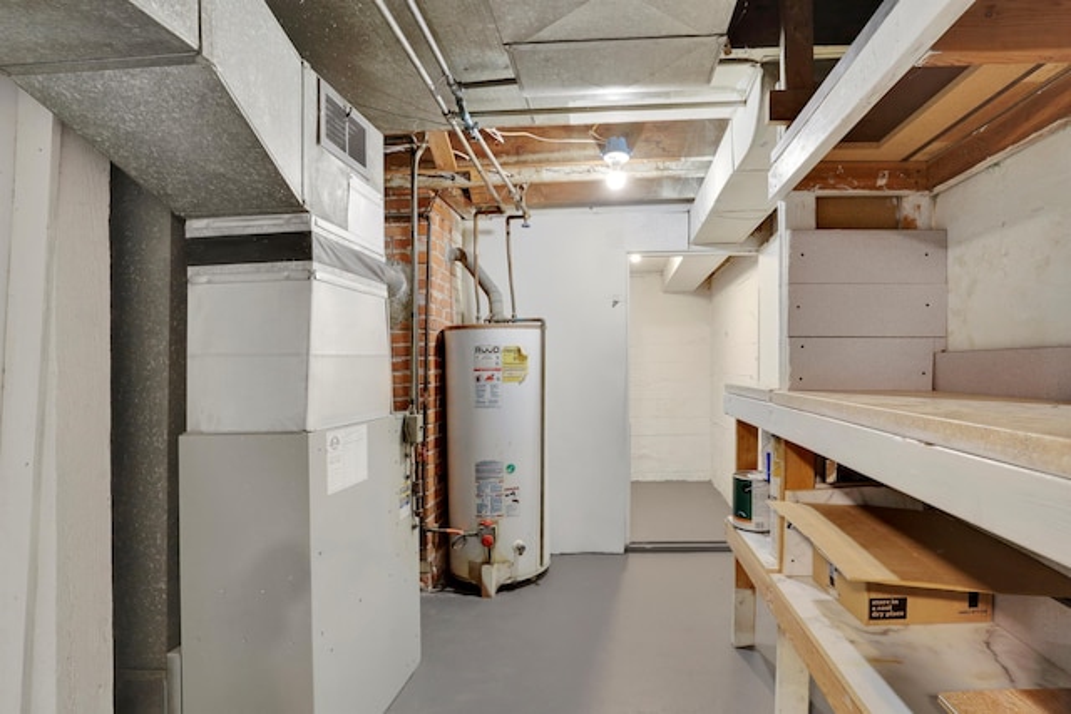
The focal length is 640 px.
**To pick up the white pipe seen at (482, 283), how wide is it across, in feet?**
0.2

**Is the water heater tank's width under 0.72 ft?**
No.

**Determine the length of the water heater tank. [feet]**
4.1

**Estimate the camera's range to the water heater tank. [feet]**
10.2

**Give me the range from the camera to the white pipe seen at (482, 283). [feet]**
11.4

